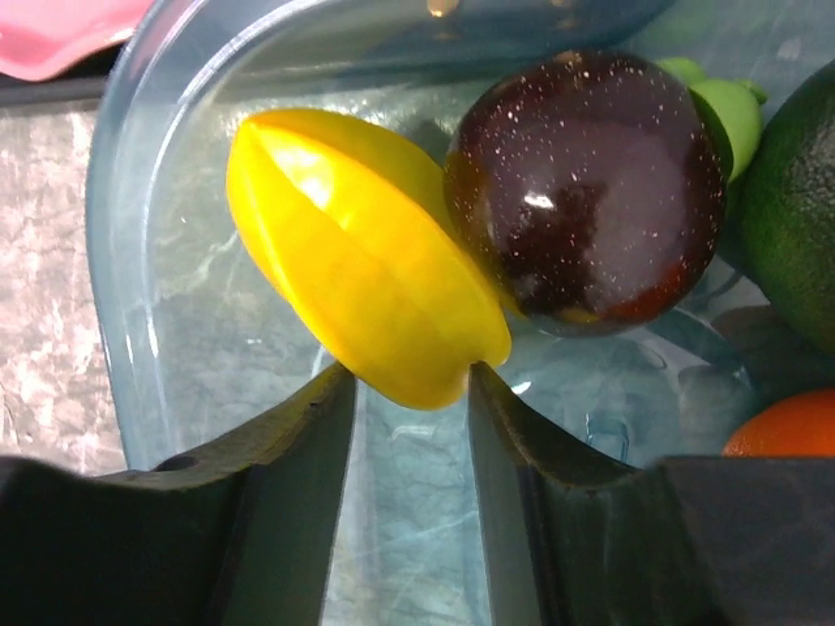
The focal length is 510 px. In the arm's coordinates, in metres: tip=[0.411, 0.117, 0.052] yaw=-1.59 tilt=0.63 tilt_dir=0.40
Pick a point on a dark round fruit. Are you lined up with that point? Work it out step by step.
Dark round fruit: at (583, 183)
Going straight down, the gripper lands at: (409, 373)
Offset right in the image ~ 0.044 m
Offset up in the image ~ 0.057 m
Image right, in the arm's axes = (cos(yaw), sin(yaw)) = (cos(-1.59), sin(-1.59)) = (-0.019, -1.000)
Image up, in the arm's axes = (-sin(yaw), cos(yaw)) = (1.000, -0.019)
Move = offset right * image right + offset up * image up = 0.044 * (-0.019, -1.000) + 0.057 * (1.000, -0.019) = (0.056, -0.045) m
Goal = tip + move = (0.411, 0.117) + (0.056, -0.045) = (0.467, 0.072) m
Distance to move = sqrt(0.056**2 + (-0.045)**2) = 0.072 m
Lined up (within 0.02 m)? 0.072 >= 0.02, so no
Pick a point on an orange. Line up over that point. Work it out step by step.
Orange: at (799, 427)
Going straight down, the gripper lands at: (409, 373)
Offset right in the image ~ 0.101 m
Offset up in the image ~ -0.003 m
Image right, in the arm's axes = (cos(yaw), sin(yaw)) = (cos(-1.59), sin(-1.59)) = (-0.019, -1.000)
Image up, in the arm's axes = (-sin(yaw), cos(yaw)) = (1.000, -0.019)
Move = offset right * image right + offset up * image up = 0.101 * (-0.019, -1.000) + (-0.003) * (1.000, -0.019) = (-0.005, -0.101) m
Goal = tip + move = (0.411, 0.117) + (-0.005, -0.101) = (0.406, 0.016) m
Distance to move = sqrt((-0.005)**2 + (-0.101)**2) = 0.101 m
Lined up already (within 0.02 m)? 0.101 >= 0.02, so no
